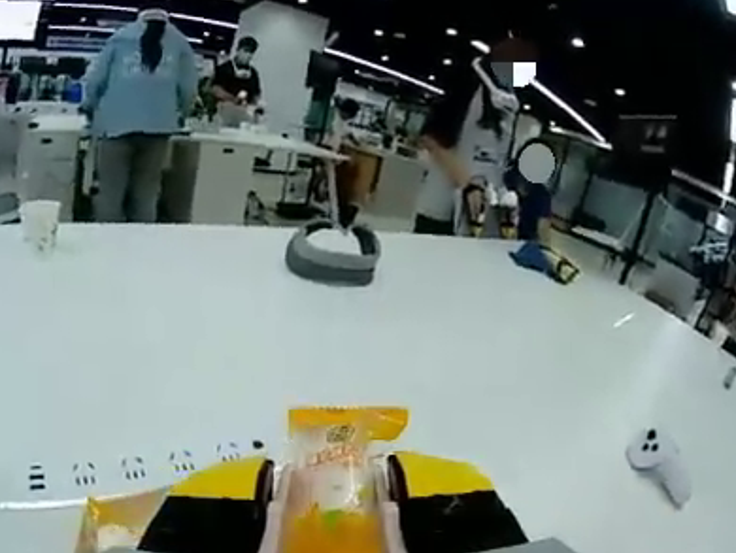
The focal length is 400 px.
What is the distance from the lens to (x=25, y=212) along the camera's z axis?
0.438m

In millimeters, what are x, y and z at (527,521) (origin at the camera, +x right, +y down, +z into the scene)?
(160, 233, 309)

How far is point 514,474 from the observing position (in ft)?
1.209

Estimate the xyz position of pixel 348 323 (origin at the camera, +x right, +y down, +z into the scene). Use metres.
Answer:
(-0.029, 0.069, 0.583)

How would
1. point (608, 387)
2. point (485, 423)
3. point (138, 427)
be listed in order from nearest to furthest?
1. point (138, 427)
2. point (485, 423)
3. point (608, 387)

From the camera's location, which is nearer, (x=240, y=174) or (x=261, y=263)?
(x=261, y=263)

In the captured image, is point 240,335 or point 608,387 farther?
point 608,387

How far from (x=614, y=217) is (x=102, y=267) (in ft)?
19.141

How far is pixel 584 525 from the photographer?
309 millimetres

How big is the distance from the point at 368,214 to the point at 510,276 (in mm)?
3676

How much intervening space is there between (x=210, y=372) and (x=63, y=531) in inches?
9.34

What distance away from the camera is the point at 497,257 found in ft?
3.974

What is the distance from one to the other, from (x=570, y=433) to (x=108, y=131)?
1.919 m

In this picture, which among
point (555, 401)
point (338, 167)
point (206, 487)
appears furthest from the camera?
point (338, 167)

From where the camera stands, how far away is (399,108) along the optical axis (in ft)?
17.975

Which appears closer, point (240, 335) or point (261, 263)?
point (240, 335)

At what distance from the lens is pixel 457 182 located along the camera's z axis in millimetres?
1408

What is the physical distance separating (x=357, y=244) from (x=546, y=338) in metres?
0.419

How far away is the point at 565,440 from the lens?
0.441m

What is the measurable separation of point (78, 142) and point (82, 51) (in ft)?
12.496

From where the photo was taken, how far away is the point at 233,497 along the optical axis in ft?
0.249

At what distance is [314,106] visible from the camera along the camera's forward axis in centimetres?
352.5

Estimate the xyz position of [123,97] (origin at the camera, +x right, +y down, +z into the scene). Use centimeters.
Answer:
(-105.0, -79.5, 137.9)
